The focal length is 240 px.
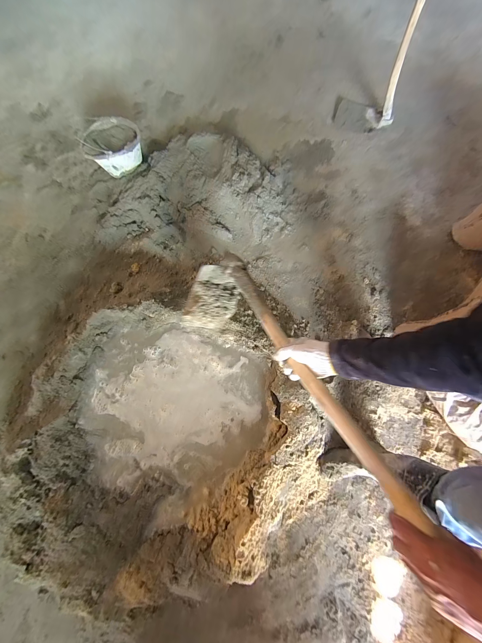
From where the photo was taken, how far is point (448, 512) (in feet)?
1.75

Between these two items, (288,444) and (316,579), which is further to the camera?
(316,579)

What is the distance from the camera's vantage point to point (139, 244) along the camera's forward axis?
1104mm

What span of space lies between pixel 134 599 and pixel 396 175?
2.01m

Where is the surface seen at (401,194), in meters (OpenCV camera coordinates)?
(0.797, -0.633, 1.198)

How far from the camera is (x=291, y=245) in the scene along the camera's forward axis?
1132mm

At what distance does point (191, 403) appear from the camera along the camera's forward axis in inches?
34.61

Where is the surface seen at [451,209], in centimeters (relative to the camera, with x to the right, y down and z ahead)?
(101.7, -54.1, 116.2)

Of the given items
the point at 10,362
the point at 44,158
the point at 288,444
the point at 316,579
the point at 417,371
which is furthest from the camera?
the point at 44,158

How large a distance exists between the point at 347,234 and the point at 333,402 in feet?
3.07

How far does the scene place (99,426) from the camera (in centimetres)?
86.6

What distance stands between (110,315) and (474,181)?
181.1cm

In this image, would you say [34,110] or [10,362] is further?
[34,110]

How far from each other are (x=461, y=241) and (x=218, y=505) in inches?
58.16

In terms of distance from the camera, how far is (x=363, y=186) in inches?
47.54

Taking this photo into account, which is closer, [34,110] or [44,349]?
[44,349]

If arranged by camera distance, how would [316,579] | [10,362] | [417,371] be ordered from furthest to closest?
[10,362], [316,579], [417,371]

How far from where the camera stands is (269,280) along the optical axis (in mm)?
1094

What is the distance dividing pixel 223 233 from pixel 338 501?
1199 millimetres

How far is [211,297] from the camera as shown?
74.4 centimetres

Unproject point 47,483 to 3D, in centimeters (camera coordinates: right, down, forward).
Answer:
(-64.1, 53.6, 80.0)

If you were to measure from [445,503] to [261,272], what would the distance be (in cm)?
92.1

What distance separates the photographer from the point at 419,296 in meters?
1.07
